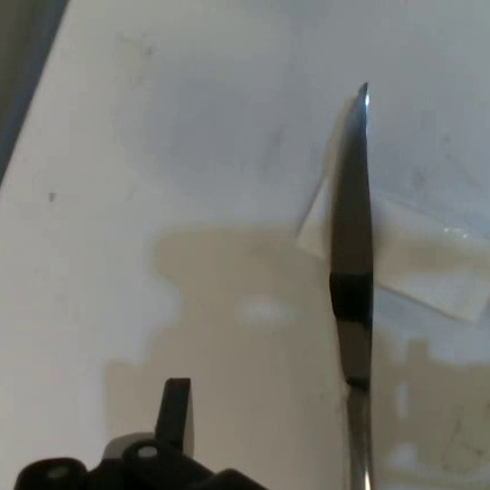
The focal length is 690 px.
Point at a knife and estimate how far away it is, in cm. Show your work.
Position in the image: (351, 240)
Edge pixels: (331, 295), (372, 295)
Size in the image = 372 − 331 = 41 px
Physical size ≈ 1.6 cm
Depth = focal length × physical size / size in the image = 690 × 1.6 / 41 = 26.9 cm
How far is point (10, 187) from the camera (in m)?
0.325
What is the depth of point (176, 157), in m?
0.304
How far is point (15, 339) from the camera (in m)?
0.327
